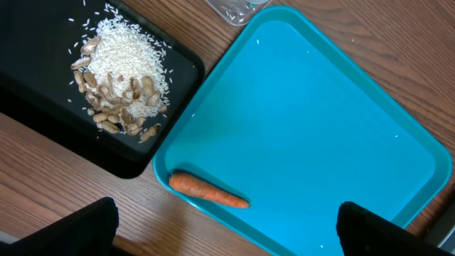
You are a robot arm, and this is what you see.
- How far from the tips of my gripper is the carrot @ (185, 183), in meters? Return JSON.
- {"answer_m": 0.233}
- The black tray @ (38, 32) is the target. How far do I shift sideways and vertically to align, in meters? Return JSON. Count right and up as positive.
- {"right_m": -0.234, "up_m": 0.055}
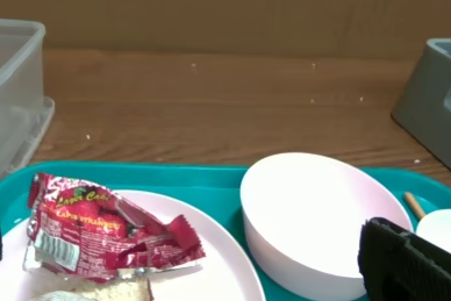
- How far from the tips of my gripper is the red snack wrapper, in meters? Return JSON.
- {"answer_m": 0.192}
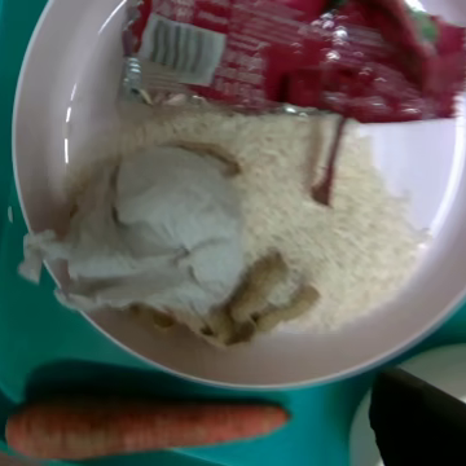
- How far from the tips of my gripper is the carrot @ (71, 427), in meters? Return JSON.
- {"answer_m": 0.107}
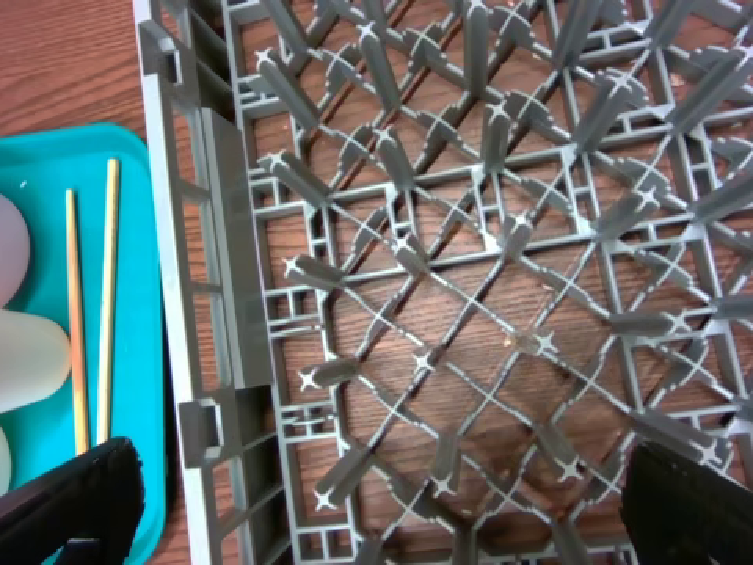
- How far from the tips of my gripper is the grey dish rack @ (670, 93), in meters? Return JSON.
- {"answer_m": 0.288}
